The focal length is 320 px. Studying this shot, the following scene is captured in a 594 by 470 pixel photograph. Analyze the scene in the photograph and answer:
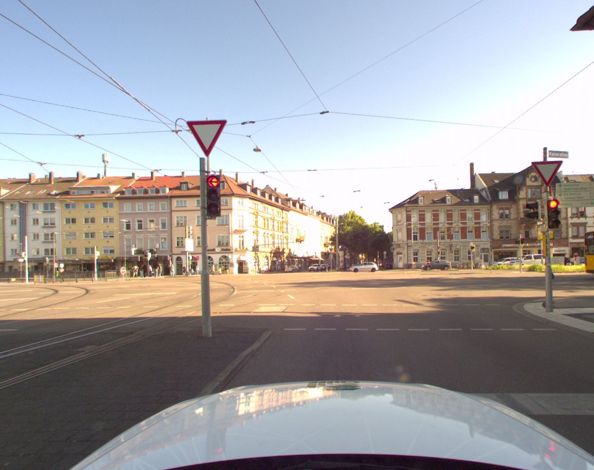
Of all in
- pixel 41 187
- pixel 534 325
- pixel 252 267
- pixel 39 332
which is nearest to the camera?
pixel 534 325

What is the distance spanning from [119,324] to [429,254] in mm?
60777

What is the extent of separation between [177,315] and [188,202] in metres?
55.1

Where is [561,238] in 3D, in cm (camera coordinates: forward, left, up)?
(5235, -4734, -53)

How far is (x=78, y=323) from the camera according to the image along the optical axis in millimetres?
8466

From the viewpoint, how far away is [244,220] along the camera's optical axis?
60851mm

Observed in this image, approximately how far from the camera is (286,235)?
75876mm

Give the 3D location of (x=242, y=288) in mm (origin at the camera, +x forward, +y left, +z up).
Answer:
(18480, 2998, -3053)

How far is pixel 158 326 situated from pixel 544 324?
9.02 metres

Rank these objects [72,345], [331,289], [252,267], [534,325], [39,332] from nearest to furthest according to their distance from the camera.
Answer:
[72,345], [534,325], [39,332], [331,289], [252,267]

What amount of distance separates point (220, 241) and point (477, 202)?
4741 cm

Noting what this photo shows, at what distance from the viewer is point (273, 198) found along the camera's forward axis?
7465 cm

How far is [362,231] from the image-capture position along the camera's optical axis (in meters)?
67.9

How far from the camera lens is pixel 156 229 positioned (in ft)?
202

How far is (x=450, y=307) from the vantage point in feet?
30.8

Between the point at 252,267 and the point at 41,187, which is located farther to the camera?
the point at 41,187

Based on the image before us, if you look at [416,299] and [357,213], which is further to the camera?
[357,213]

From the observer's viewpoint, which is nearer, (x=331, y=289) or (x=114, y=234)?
(x=331, y=289)

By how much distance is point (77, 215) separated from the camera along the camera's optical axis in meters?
63.5

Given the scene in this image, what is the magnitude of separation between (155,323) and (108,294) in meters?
11.0

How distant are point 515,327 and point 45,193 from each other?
79.4 m

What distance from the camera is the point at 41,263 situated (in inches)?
2537

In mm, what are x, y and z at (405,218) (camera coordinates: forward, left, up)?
(56193, -19764, 3004)
